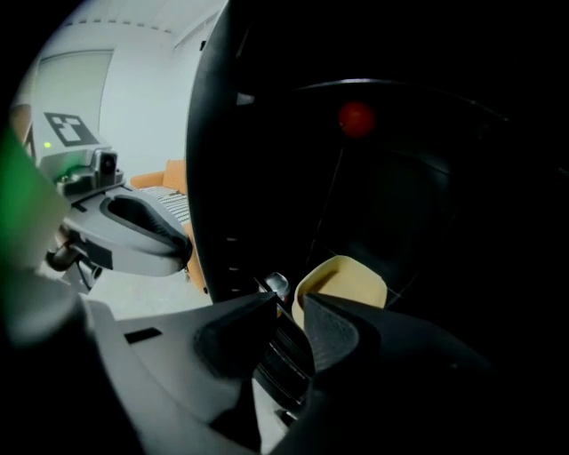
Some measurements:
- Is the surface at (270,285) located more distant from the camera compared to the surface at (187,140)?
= yes
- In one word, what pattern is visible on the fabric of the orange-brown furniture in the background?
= Striped
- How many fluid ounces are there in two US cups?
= Sixteen fluid ounces
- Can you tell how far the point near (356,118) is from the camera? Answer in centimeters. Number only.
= 18.6
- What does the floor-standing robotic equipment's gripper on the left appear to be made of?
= It appears to be made mainly of grey plastic, with darker parts.
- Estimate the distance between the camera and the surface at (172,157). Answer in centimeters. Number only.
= 104.4
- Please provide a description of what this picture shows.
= A wrist-mounted camera looks past dark gripper jaws into a black interior holding a pale yellow dish and a round red object, while another robotic gripper and a white-walled room are visible on the left.
